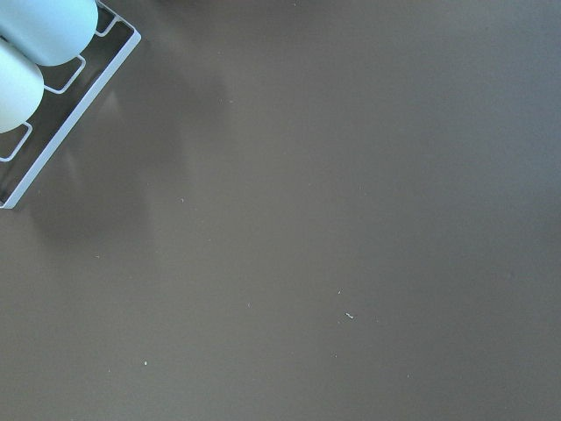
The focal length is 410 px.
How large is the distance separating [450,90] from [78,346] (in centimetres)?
44.6

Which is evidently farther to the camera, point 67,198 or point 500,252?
point 67,198

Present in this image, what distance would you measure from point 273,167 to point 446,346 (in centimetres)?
23.8

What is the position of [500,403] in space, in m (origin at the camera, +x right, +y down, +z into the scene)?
(0.206, 0.178, 0.380)

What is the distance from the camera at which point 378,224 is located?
39.5cm

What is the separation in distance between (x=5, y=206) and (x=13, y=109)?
134mm

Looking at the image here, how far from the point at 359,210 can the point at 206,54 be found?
22.0 cm

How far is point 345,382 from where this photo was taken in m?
0.388

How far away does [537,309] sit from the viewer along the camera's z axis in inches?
15.06

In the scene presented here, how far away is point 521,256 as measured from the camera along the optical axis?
386 mm

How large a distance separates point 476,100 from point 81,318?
1.459 feet

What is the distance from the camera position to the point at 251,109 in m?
0.408

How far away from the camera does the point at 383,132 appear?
40.0cm

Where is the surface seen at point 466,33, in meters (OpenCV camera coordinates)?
(0.183, -0.176, 0.400)

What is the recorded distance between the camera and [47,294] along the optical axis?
0.409 meters

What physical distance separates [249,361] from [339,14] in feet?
1.163

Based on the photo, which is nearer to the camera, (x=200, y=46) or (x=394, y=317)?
(x=394, y=317)

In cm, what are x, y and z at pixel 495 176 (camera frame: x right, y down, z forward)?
(20.6, -3.5, 39.2)

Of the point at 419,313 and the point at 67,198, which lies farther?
the point at 67,198

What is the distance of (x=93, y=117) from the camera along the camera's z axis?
416mm

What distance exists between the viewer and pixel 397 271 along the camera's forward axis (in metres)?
0.392
